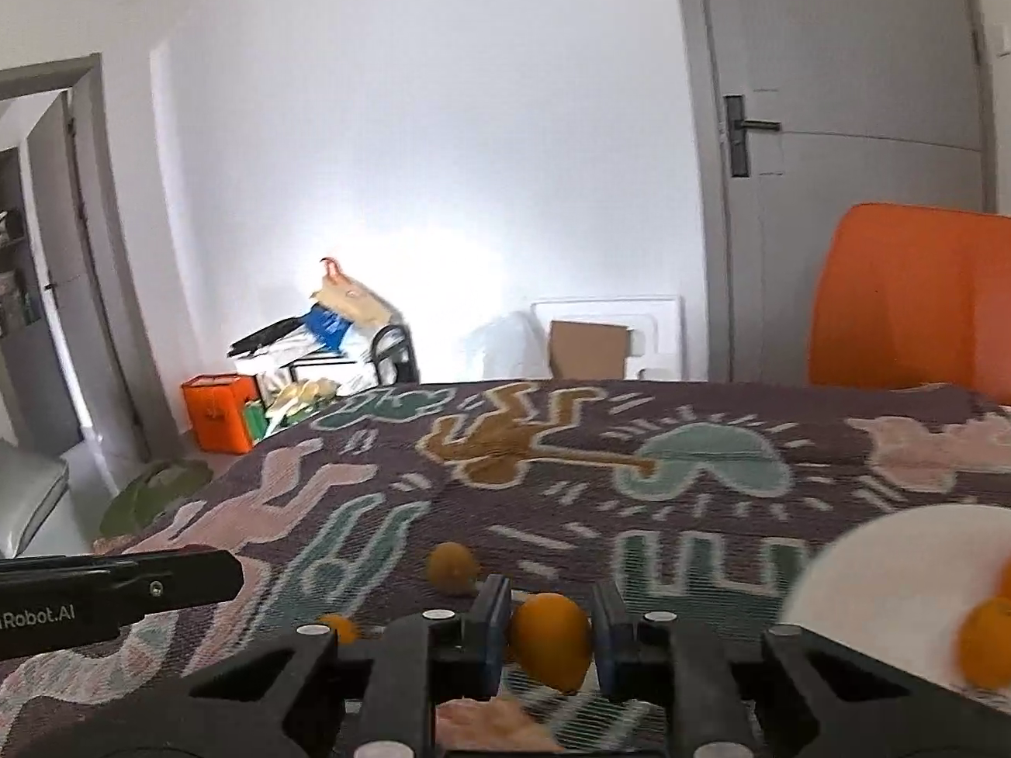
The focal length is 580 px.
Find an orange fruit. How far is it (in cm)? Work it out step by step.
Location: (552, 638)
Edge pixels: (534, 680), (569, 598)
Size in pixels = √((569 - 534)² + (680 - 598)²) = 89 px
Real size ≈ 1.9 cm
Distance = focal length × real size / size in pixels = 580 × 1.9 / 89 = 12.4 cm
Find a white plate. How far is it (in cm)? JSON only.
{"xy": [889, 560], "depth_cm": 22.4}
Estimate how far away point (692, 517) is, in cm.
32.4
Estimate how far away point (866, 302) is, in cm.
60.3
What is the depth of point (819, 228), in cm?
140.7
